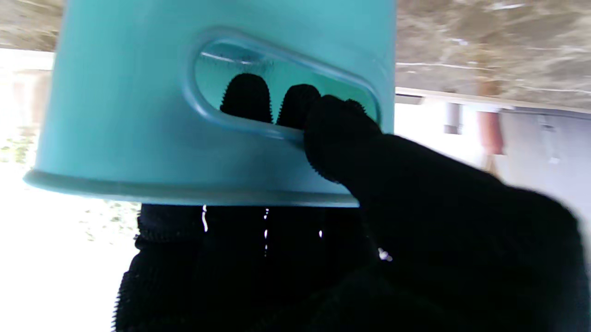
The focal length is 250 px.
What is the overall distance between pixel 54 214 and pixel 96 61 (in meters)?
0.41

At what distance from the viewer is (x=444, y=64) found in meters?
0.35

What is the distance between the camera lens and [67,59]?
75 millimetres

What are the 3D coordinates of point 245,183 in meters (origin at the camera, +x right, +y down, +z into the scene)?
(-0.015, 0.007, 0.090)

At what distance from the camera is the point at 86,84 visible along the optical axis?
0.238 ft

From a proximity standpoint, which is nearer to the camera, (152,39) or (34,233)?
(152,39)

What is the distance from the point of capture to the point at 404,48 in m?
0.31

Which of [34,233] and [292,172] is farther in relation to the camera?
[34,233]

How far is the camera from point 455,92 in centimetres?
45.9

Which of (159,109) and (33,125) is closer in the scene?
(159,109)

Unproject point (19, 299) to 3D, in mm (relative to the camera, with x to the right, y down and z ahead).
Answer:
(-370, 186, 339)

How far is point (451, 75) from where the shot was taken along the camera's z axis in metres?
0.39

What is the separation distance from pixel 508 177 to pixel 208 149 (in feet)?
2.41

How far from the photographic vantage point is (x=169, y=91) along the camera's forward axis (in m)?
0.08

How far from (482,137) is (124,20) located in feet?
2.35

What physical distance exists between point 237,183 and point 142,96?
1.57 inches

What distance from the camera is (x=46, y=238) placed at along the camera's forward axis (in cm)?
35.1

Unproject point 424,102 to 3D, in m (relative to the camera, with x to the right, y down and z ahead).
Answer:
(0.299, -0.136, 0.546)

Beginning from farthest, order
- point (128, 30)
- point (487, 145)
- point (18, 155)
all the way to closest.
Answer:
point (487, 145) → point (18, 155) → point (128, 30)

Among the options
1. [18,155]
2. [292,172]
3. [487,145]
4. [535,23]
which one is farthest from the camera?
[487,145]

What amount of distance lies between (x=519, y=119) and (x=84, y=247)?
932 millimetres

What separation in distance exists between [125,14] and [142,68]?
16mm

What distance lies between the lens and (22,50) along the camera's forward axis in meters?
0.31
